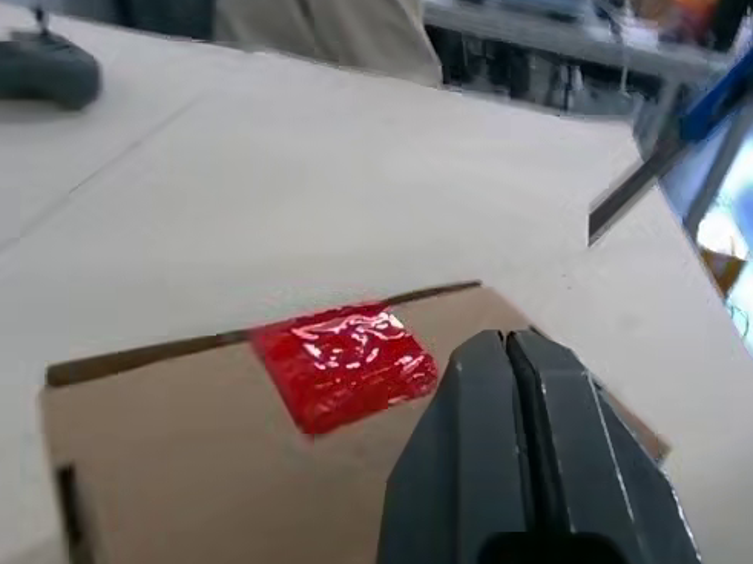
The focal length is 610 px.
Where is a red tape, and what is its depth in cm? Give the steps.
Pixel: (347, 363)
Endpoints: (276, 386), (411, 335)
Size in the image = √((411 − 276)² + (386 − 335)²) = 144 px
Real size ≈ 4.2 cm
Depth = focal length × real size / size in the image = 610 × 4.2 / 144 = 17.8 cm
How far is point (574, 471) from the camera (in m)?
0.06
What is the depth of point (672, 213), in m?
0.50
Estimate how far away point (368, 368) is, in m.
0.17
